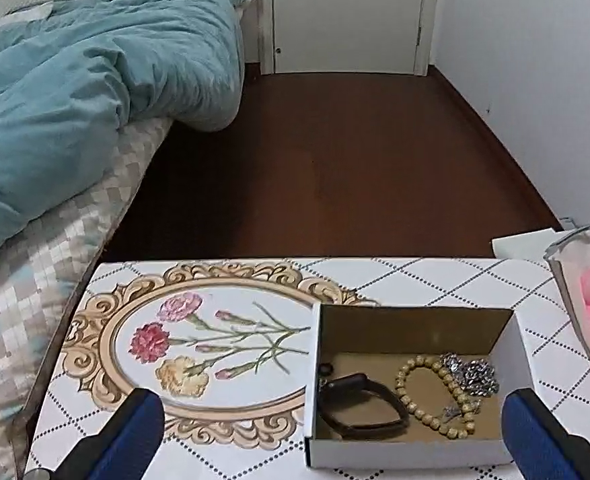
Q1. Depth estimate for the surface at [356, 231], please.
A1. around 116.2cm

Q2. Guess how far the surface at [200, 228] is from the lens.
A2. around 119.2cm

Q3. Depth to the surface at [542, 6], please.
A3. around 97.3cm

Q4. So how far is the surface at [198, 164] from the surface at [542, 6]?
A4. around 128.6cm

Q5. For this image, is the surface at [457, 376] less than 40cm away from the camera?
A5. yes

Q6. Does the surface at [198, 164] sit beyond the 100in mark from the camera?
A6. no

